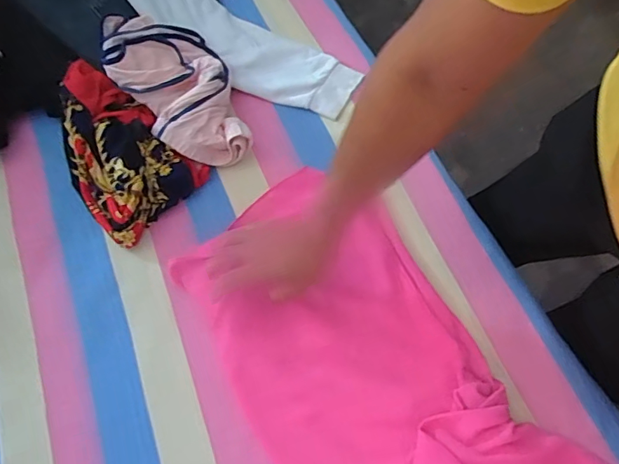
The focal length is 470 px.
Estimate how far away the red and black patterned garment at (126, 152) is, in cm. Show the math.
Endpoints: (67, 67), (195, 190)
Physical size ≈ 23.6 cm
Apparent size = √((195 − 67)² + (190 − 67)²) = 178 px
Depth = focal length × physical size ÷ apparent size = 470 × 23.6 ÷ 178 = 62.3 cm
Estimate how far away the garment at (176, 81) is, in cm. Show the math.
Endpoints: (113, 14), (231, 165)
Physical size ≈ 26.2 cm
Apparent size = √((231 − 113)² + (165 − 14)²) = 192 px
Depth = focal length × physical size ÷ apparent size = 470 × 26.2 ÷ 192 = 64.1 cm
